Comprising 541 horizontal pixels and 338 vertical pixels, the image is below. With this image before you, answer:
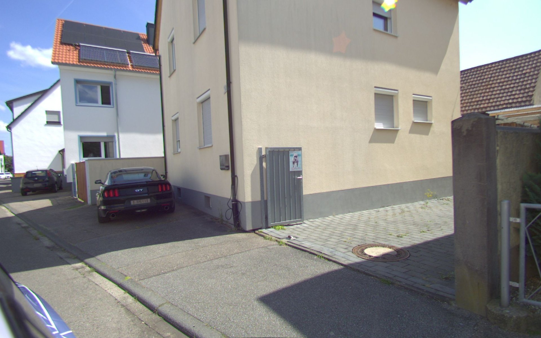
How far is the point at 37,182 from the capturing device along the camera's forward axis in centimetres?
1642

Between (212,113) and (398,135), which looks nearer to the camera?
(212,113)

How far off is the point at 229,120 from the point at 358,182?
11.9 feet

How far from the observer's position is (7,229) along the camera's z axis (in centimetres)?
752

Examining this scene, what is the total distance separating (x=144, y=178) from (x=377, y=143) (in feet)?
20.0

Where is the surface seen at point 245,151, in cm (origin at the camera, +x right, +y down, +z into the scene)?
(-40, -32, 553)

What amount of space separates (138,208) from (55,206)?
6698mm

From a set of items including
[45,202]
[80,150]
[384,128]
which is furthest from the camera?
[80,150]

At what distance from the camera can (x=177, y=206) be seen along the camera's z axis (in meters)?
8.88

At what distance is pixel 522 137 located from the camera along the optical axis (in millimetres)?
15696

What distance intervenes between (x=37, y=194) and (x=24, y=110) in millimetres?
10306

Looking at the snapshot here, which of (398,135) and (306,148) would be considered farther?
(398,135)

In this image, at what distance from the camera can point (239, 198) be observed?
5775mm

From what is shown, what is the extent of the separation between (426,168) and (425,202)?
1.27 meters

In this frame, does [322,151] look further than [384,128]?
No

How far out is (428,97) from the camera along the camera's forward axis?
29.3 feet

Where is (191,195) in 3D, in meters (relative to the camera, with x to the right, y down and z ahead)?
(-2.39, 0.85, 8.94)

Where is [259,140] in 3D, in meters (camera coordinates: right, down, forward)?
(-0.13, -0.54, 5.68)

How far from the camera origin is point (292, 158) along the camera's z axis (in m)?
5.95

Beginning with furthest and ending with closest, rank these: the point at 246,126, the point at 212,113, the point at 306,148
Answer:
the point at 212,113, the point at 306,148, the point at 246,126

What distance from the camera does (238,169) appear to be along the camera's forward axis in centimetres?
574

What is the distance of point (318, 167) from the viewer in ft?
21.3

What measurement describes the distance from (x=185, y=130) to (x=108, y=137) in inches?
353
